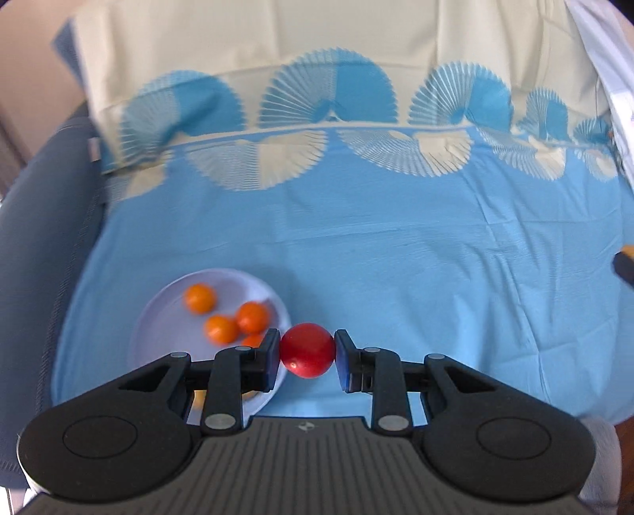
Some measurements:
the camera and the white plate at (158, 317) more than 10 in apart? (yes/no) yes
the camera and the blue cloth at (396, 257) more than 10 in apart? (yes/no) yes
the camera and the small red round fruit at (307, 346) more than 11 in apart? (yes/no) no
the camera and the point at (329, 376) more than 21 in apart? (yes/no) no
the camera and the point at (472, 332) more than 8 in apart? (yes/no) yes
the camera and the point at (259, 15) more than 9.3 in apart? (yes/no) yes
